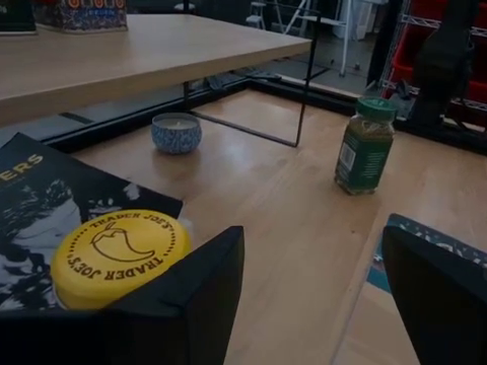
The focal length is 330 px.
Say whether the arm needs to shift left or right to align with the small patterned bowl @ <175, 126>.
left
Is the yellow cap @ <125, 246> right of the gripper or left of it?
left
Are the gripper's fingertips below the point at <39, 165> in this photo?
yes
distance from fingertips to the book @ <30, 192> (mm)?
~273 mm
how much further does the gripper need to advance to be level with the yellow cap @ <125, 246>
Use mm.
~7 mm
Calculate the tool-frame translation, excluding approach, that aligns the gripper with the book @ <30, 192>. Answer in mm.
221 mm to the left / 42 mm down
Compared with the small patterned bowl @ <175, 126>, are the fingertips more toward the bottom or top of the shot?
bottom
